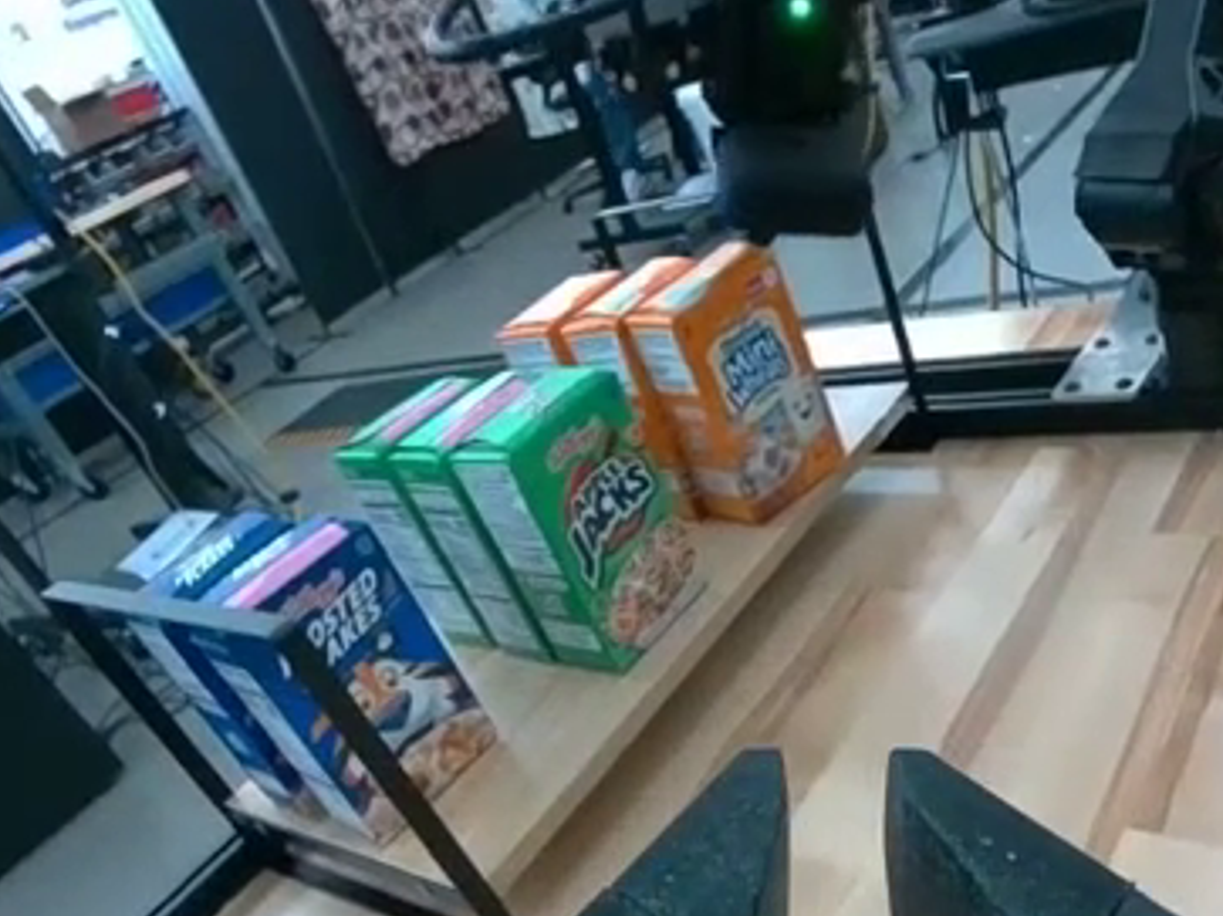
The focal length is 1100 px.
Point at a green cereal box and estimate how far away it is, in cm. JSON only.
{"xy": [565, 481], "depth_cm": 47.3}
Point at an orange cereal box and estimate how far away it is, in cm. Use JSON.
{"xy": [528, 336], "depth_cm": 59.2}
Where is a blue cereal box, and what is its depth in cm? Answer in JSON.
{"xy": [332, 583], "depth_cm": 43.5}
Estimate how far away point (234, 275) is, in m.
4.696
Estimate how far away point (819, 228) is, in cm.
44.8
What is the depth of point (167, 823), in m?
2.293
